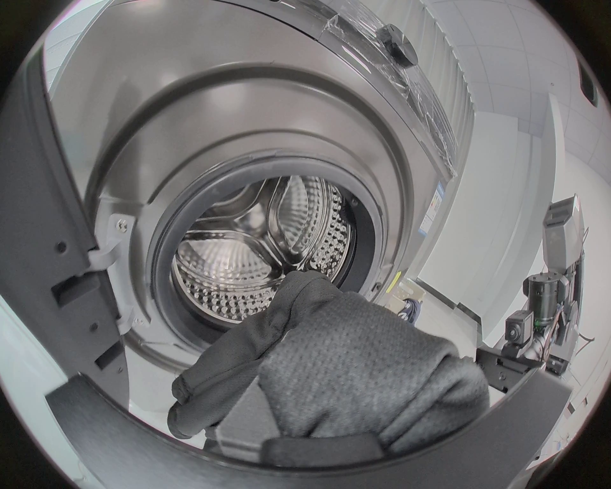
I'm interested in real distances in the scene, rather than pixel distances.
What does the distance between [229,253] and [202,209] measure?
37.1cm

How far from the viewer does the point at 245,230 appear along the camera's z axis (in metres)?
0.434

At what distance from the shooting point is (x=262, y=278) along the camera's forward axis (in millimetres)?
545

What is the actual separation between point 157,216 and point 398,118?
26.1cm

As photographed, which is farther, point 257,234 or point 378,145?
point 257,234

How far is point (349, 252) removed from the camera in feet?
1.055

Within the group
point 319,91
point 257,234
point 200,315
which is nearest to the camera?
point 319,91

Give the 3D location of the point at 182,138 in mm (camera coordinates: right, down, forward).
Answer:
(-87, -76, 89)

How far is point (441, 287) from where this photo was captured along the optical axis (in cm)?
177.0

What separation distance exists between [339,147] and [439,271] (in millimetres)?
2474

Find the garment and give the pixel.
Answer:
(357, 369)

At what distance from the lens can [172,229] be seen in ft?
0.358

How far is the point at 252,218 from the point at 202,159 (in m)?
0.330

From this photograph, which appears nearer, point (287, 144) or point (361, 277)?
point (287, 144)

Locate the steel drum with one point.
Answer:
(255, 249)

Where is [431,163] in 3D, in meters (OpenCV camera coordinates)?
(0.211, -0.134, 0.217)

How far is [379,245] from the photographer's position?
243mm

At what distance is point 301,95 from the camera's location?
0.109 m

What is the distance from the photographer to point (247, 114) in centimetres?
10.2
